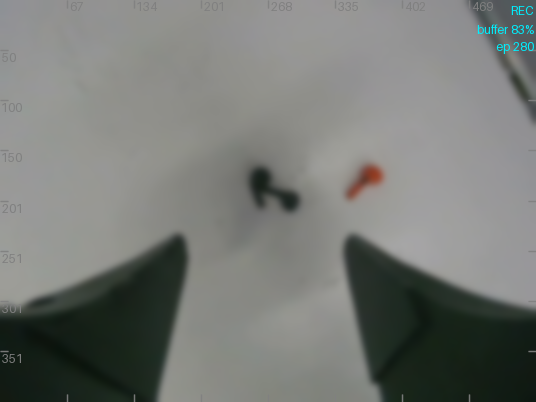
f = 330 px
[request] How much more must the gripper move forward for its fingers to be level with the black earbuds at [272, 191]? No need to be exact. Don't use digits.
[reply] Four inches
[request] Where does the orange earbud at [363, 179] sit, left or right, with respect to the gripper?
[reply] Right
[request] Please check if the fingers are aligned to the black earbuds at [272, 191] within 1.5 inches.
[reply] No
